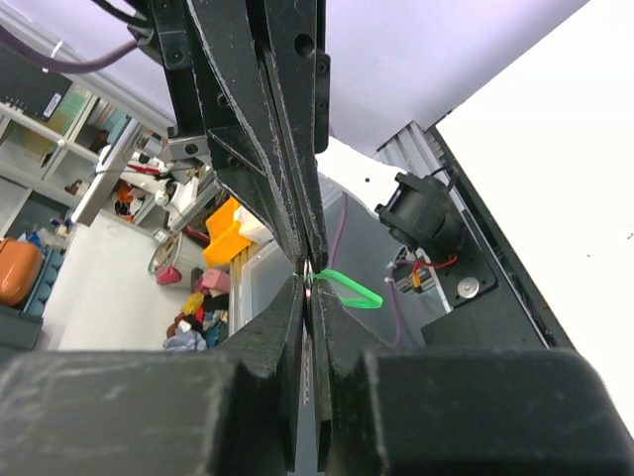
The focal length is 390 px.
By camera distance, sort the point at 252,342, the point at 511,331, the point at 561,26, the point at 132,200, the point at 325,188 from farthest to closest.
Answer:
the point at 132,200
the point at 325,188
the point at 561,26
the point at 511,331
the point at 252,342

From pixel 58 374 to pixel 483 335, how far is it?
20.34 inches

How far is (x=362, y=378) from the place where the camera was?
0.04 m

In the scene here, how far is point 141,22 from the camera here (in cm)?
16.1

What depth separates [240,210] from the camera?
90.1 centimetres

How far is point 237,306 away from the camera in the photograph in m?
0.94

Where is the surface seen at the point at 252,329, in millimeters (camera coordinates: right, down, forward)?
(-15, 22, 92)

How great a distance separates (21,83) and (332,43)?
0.59 m

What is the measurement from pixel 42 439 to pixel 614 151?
0.59 meters

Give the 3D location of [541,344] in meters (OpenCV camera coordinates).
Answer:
(0.254, 0.121, 0.433)

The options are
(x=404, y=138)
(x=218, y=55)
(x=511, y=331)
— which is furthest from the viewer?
(x=404, y=138)

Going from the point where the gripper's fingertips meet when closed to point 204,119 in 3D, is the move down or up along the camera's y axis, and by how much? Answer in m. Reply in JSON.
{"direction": "up", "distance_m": 0.070}

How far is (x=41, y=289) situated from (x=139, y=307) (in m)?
0.56

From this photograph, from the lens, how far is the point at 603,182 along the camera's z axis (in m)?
0.46

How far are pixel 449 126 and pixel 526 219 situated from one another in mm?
253

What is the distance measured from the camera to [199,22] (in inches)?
5.12

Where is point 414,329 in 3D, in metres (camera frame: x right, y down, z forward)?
(0.143, 0.133, 0.559)

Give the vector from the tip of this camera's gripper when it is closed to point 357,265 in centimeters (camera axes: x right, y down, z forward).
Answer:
(7.9, 3.2, 55.4)

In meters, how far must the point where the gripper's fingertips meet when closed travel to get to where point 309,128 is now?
0.06

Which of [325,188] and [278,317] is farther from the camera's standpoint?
[325,188]

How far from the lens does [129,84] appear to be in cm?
62.7

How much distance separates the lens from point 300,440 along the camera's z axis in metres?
0.62

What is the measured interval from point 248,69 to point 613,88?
568 mm

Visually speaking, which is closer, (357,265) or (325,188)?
(357,265)

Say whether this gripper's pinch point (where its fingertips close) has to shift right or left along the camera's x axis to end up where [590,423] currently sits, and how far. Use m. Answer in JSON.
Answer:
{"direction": "right", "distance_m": 0.024}

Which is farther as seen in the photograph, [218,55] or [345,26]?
[345,26]

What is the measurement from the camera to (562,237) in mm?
467
